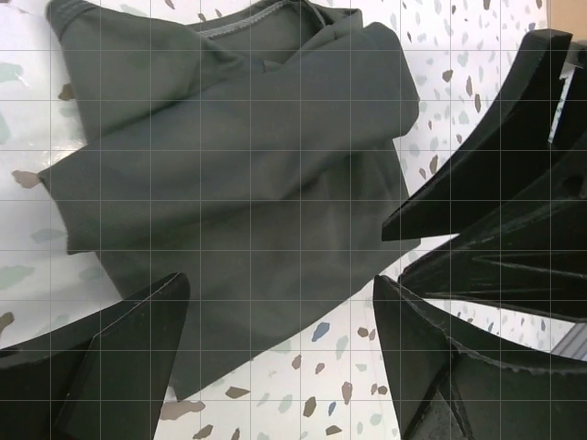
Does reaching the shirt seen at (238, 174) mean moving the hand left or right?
I'd say left.
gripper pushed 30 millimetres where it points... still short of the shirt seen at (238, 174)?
yes
